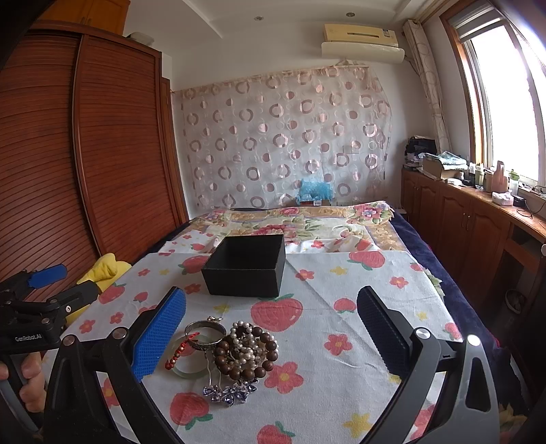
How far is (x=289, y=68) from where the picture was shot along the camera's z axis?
1.711 m

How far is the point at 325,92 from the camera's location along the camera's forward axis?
174.8 cm

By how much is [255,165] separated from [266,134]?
1.173 feet

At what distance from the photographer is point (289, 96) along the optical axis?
182.6 cm

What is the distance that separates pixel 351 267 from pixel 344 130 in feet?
6.316

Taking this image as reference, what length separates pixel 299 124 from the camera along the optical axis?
6.345 ft

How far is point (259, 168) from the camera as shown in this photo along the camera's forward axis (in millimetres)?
2168

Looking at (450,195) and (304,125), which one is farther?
(304,125)

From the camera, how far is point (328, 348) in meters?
0.228

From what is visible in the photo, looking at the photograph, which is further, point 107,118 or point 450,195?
point 450,195

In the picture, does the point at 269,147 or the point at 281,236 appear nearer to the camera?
the point at 281,236

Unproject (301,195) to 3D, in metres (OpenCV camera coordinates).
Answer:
(0.308, -0.367, 2.178)

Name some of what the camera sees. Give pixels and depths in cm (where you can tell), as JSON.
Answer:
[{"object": "open black box", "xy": [246, 264]}, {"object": "pearl strand", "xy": [244, 337]}, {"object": "strawberry-and-flower cloth", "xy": [341, 307], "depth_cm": 29.2}]

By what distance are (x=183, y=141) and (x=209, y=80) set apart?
0.792 m

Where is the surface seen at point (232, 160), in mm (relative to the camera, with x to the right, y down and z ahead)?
(-432, -760, 2170)

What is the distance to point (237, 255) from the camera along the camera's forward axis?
45.4 centimetres

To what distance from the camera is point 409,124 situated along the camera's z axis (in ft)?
5.552

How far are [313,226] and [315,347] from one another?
108.2cm
